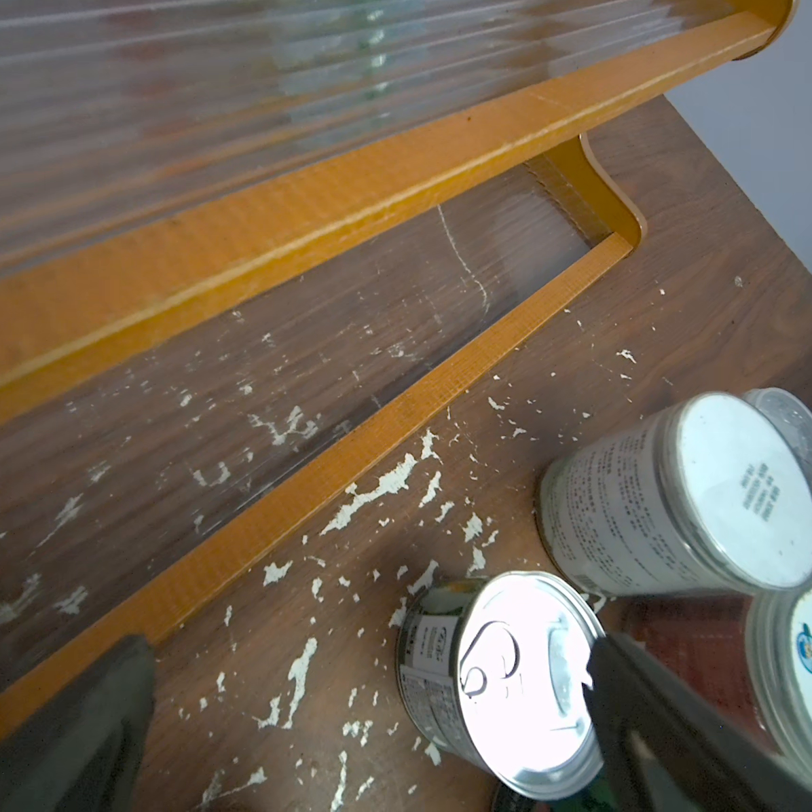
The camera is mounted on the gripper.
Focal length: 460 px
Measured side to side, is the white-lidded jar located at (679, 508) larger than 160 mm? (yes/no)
no
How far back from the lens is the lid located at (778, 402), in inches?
11.7 in
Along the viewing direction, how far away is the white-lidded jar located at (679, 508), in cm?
19.7 cm
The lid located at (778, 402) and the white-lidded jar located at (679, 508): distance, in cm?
17.3 cm
